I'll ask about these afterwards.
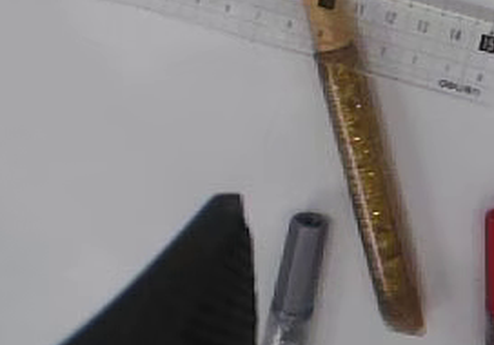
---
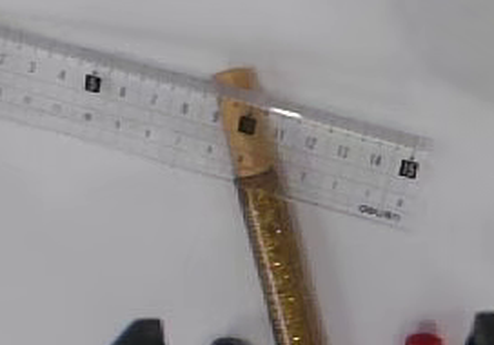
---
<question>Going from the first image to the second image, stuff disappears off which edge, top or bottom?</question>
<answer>bottom</answer>
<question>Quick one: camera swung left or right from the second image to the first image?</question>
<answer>left</answer>
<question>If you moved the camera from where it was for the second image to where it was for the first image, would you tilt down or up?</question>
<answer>down</answer>
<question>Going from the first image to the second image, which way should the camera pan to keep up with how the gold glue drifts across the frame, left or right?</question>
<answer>left</answer>
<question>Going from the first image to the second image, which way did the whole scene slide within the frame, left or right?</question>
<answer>left</answer>
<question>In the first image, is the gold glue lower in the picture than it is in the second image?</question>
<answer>no</answer>
